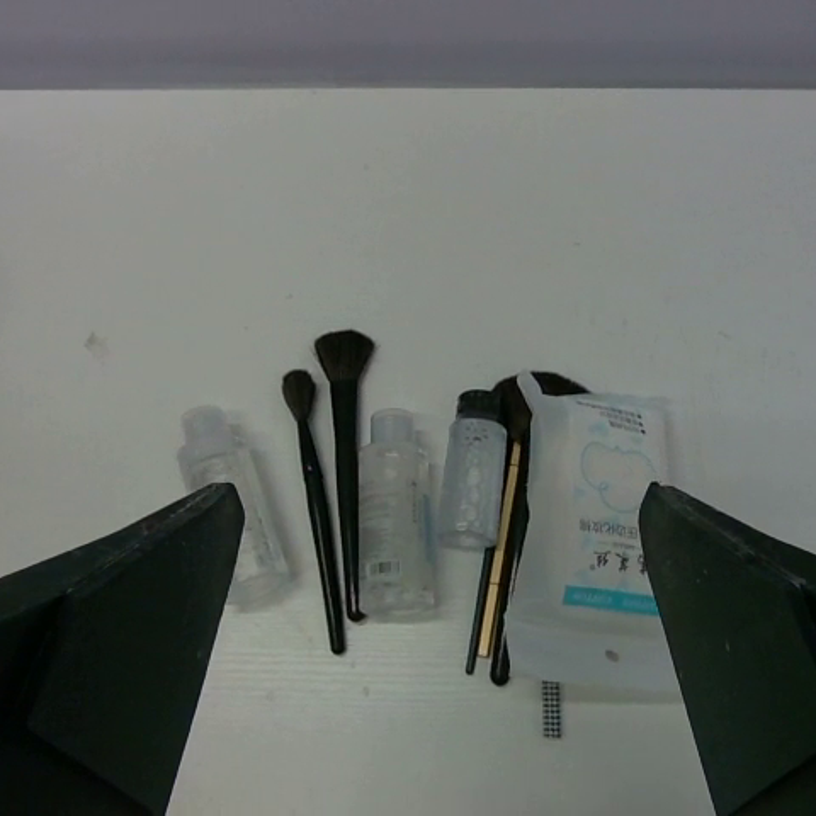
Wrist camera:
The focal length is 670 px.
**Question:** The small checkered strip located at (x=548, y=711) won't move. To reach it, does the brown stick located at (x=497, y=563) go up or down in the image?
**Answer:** Down.

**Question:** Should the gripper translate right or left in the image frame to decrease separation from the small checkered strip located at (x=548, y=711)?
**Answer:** Right.

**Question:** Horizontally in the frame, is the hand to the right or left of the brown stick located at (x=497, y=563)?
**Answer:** Left.

